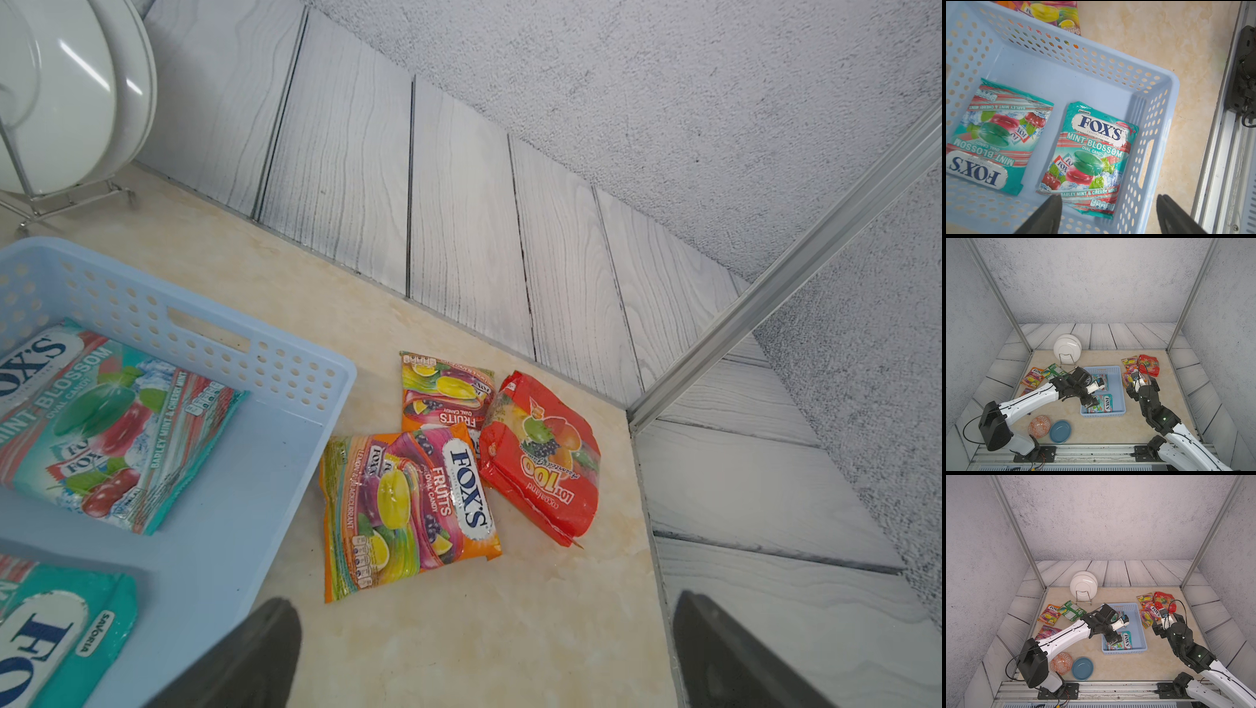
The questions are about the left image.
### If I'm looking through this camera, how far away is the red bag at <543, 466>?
408mm.

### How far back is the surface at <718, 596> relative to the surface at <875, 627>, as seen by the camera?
123mm.

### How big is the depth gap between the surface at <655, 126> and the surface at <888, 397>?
97mm.

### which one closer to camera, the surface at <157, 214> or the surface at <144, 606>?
The surface at <144, 606>.

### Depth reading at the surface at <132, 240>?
451mm.

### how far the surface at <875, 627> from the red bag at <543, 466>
297mm.

